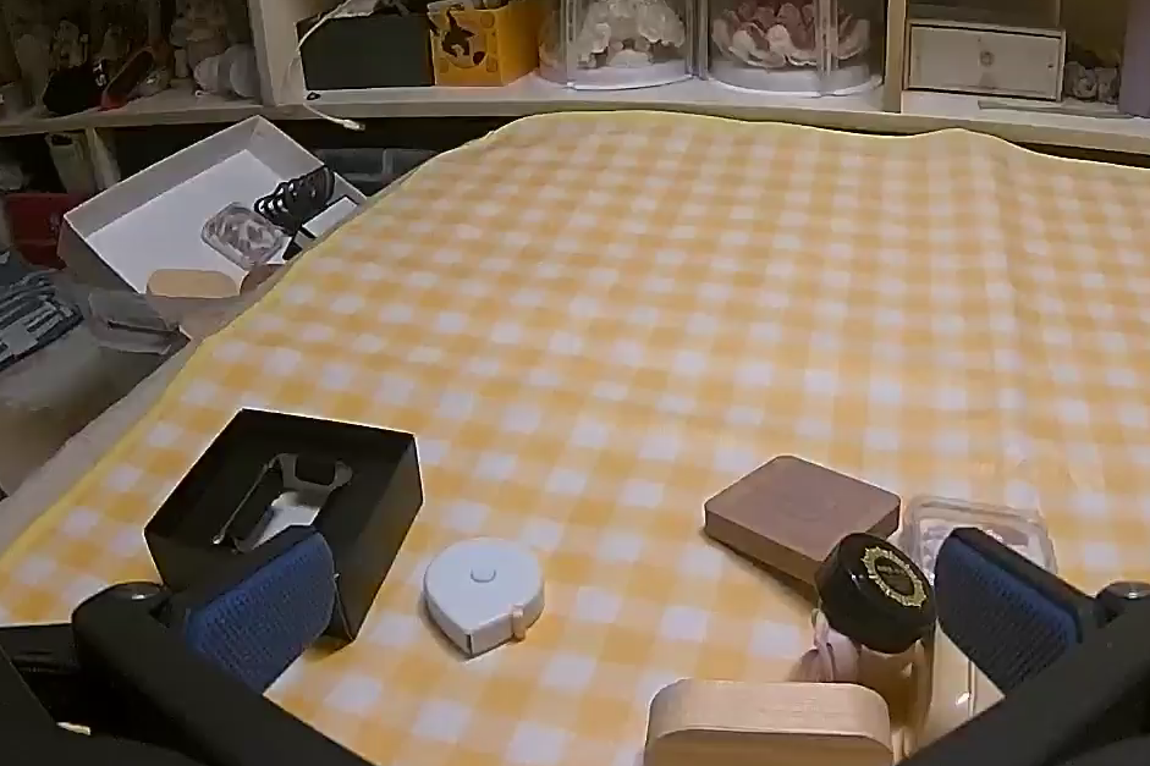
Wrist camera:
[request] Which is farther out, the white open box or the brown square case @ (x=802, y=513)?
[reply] The white open box.
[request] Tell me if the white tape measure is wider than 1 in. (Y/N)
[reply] Y.
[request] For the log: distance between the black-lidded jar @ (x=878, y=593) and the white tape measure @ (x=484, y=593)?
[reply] 6.3 in.
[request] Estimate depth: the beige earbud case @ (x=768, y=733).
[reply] 11.1 in.
